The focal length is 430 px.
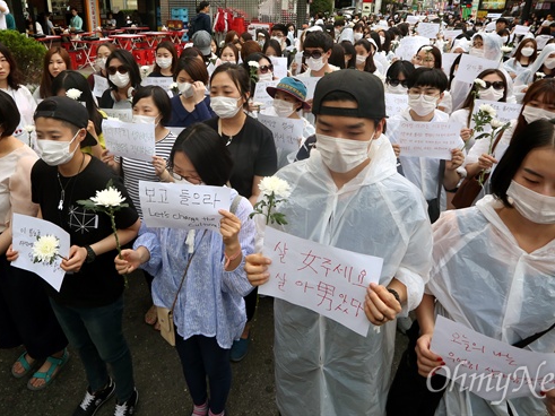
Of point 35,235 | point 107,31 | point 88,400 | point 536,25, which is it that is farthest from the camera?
point 536,25

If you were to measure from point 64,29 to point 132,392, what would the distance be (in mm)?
19596

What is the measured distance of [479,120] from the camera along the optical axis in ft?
11.3

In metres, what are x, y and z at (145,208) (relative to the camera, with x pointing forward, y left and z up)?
(2.02, 0.62, 0.00)

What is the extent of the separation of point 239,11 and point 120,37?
7903 mm

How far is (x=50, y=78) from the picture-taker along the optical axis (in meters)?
4.82

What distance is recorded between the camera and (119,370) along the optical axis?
2607 mm

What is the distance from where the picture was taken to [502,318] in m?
1.64

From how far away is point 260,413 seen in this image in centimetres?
289

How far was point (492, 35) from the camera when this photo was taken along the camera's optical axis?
7.05 m

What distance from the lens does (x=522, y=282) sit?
1.60 meters

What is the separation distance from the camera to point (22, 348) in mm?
3377

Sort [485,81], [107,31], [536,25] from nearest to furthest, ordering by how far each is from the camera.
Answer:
[485,81], [107,31], [536,25]

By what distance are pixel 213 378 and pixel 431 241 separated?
1478 millimetres

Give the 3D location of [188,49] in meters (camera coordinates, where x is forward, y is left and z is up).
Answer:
(5.67, 1.18, 2.09)

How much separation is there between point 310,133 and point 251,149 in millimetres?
888

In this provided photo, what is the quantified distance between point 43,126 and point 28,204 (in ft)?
1.89

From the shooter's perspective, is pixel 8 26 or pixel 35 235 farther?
pixel 8 26

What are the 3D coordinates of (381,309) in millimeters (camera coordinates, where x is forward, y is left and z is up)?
(1544, -374, -364)

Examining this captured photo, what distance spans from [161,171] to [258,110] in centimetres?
182

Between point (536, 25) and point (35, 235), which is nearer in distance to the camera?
point (35, 235)

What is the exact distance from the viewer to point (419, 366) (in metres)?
1.72

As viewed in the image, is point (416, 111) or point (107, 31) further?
point (107, 31)
